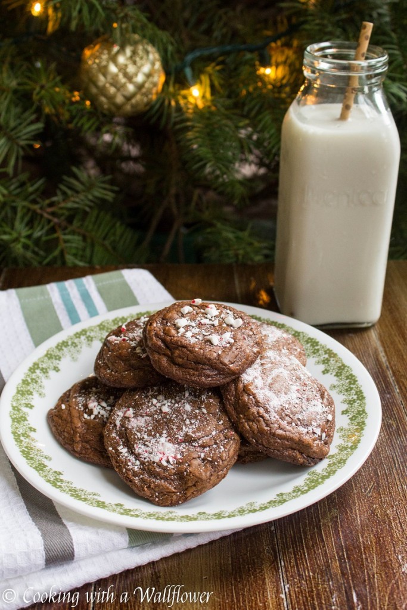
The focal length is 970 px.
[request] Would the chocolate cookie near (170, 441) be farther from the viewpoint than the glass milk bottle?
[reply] no
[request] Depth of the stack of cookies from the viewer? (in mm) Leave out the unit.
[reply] 525
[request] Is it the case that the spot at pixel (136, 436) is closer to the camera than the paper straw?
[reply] yes
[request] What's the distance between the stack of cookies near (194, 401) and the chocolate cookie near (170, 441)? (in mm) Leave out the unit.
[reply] 28
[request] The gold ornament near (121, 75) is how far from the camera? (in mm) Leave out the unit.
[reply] 686
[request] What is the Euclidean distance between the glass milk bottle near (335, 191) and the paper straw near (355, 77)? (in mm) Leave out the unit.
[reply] 74
